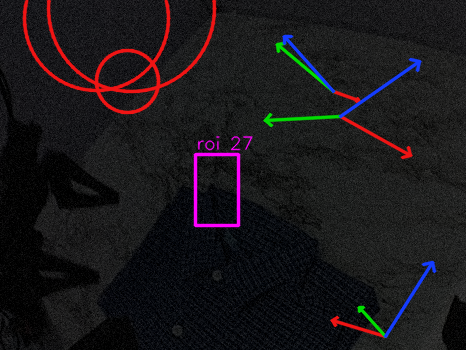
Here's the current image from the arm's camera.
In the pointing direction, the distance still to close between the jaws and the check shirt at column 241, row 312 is 0.179 metres.
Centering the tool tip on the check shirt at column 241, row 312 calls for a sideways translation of 0.039 metres left.
